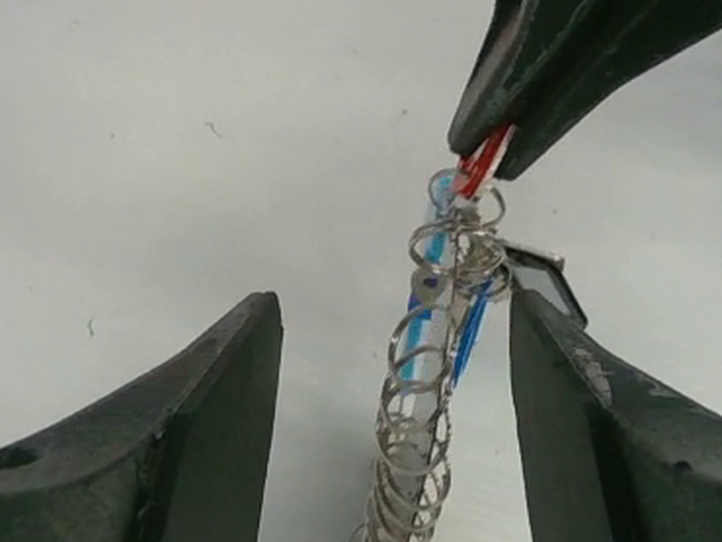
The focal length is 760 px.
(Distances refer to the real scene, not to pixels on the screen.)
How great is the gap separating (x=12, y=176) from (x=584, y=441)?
1.349ft

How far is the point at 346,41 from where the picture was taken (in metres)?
0.48

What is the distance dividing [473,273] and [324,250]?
0.23 m

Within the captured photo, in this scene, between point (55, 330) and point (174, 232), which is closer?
point (55, 330)

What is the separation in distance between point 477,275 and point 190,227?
10.34 inches

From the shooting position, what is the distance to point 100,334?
0.37 meters

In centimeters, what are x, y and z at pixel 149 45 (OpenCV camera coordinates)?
(-13.5, -14.5, 48.4)

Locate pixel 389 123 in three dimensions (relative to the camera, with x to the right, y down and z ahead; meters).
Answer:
(0.017, -0.087, 0.445)

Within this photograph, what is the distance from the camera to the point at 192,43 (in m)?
0.48

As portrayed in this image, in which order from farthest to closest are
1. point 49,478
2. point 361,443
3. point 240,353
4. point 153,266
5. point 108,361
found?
point 153,266
point 108,361
point 361,443
point 240,353
point 49,478

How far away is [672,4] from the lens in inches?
4.19

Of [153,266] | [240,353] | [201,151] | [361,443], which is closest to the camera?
[240,353]

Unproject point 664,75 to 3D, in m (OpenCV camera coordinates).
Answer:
(0.192, -0.124, 0.464)

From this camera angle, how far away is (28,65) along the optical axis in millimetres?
477

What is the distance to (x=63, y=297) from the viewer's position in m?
0.39

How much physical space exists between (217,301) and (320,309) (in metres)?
0.05

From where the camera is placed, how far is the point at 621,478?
74mm

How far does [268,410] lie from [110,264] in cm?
28.6

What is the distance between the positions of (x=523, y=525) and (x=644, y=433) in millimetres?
260

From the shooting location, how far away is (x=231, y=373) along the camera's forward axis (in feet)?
0.34

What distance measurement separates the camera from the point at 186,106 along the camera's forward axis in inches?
17.93

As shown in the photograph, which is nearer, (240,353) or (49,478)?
(49,478)

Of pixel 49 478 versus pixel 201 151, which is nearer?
pixel 49 478
